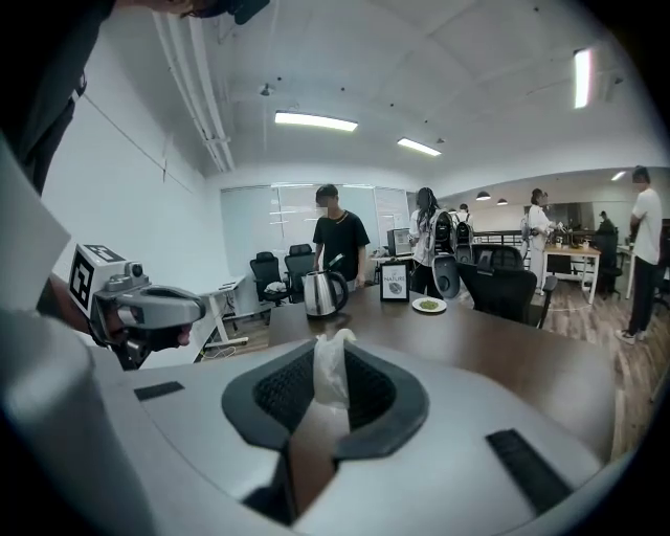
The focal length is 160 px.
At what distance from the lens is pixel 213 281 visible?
2205 mm

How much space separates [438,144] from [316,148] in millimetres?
3400

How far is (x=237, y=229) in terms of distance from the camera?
262.1 cm

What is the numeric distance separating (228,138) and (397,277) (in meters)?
2.595

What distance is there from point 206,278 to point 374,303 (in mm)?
2417

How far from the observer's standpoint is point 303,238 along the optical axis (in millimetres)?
3063

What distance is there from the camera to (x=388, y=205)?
12.407 ft

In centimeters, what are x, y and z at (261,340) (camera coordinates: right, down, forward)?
(-94.2, 101.9, 188.1)

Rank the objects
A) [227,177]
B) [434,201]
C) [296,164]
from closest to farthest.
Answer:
[434,201] < [227,177] < [296,164]

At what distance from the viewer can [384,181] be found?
369.6 centimetres

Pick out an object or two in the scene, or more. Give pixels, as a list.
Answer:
- tea bag (331,376)

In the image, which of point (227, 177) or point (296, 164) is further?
point (296, 164)

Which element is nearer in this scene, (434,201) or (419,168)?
(434,201)

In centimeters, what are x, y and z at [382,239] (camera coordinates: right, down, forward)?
(123.3, -61.2, 373.7)

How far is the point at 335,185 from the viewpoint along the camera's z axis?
3.227 meters

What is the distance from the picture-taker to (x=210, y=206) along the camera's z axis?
236.9 cm

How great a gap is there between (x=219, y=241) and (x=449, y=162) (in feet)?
20.359

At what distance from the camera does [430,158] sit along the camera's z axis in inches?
152.33
